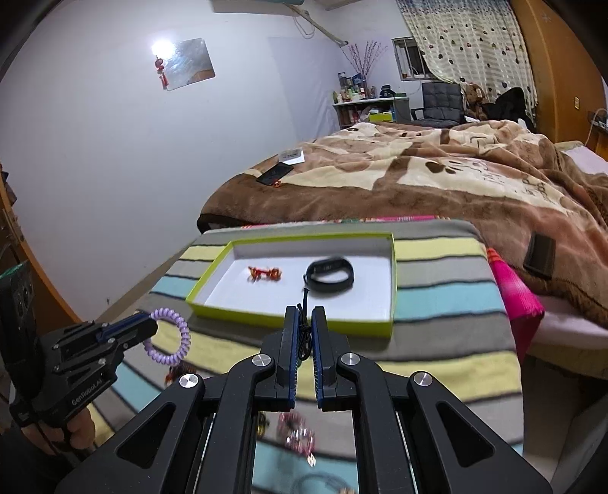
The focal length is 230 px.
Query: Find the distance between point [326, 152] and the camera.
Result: It's about 101.8 centimeters away.
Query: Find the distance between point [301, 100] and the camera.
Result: It's about 190.2 centimeters away.
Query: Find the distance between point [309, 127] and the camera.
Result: It's about 207.2 centimeters away.
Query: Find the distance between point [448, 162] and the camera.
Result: It's about 68.7 centimeters away.
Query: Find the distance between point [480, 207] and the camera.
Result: It's about 45.2 centimeters away.
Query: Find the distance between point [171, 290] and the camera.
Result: It's about 39.5 centimeters away.
